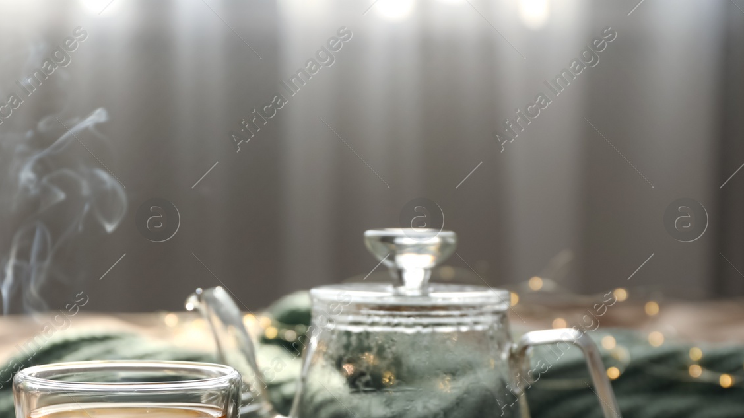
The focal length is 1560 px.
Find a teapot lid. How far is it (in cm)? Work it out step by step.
Position in the image: (410, 276)
Edges: (313, 288), (507, 292)
Apparent size = √((507 − 313)² + (292 − 288)²) = 194 px
Real size ≈ 8.4 cm
Depth = focal length × real size / apparent size = 1560 × 8.4 / 194 = 67.5 cm
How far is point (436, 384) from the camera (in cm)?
66.5
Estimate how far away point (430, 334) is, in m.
0.673
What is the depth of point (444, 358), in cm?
67.1
